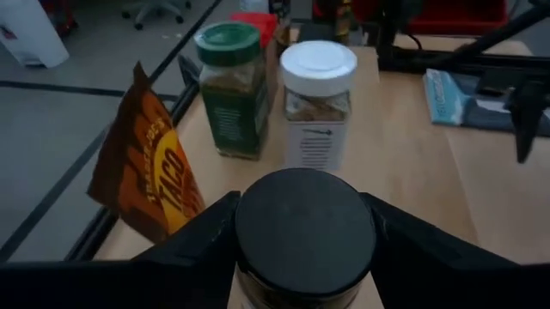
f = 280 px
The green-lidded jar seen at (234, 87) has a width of 5 centimetres.
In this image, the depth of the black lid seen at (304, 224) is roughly 8 centimetres.
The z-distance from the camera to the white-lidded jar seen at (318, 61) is 16 centimetres.
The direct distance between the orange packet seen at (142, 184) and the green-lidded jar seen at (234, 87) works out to 10 centimetres.
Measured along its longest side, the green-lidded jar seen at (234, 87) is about 11 centimetres.
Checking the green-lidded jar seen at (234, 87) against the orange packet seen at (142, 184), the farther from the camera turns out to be the green-lidded jar.
